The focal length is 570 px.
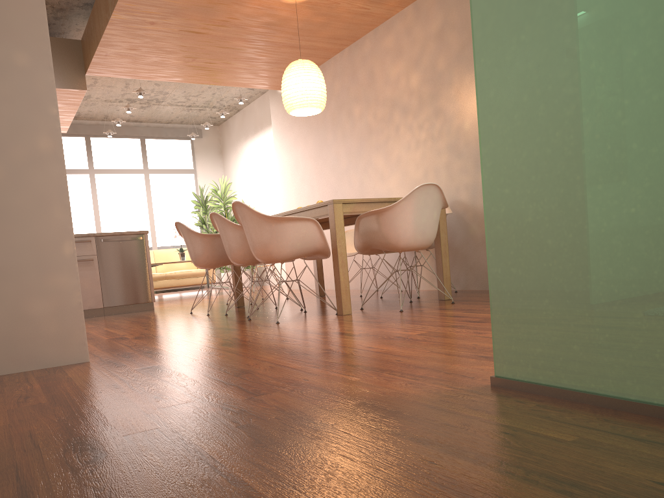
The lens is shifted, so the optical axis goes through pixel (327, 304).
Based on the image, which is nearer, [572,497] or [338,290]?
[572,497]

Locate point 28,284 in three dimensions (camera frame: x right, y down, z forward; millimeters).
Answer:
(-1424, -93, 2727)

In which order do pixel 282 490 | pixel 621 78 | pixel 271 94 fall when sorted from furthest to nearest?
pixel 271 94 → pixel 621 78 → pixel 282 490

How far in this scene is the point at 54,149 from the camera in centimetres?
277

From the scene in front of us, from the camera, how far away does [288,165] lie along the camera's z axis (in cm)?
814

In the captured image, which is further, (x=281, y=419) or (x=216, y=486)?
(x=281, y=419)

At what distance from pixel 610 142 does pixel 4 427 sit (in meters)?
1.78

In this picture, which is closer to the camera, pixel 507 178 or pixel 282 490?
pixel 282 490

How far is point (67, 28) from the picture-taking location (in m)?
6.80

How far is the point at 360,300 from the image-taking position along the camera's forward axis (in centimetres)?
523

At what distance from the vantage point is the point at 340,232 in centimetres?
400

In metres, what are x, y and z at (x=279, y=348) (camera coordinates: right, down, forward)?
(-0.23, 0.21, 2.75)

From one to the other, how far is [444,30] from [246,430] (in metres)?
4.90

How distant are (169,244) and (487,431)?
1108cm

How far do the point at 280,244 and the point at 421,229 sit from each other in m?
0.99

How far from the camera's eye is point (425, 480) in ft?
3.36

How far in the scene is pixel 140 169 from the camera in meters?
11.3

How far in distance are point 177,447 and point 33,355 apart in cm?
176

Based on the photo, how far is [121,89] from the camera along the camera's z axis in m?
9.18

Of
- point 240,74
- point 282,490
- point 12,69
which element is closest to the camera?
point 282,490

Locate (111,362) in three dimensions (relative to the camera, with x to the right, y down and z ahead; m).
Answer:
(-1.05, 0.28, 2.79)

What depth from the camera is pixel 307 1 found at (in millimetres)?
5314

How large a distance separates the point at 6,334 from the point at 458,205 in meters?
3.95
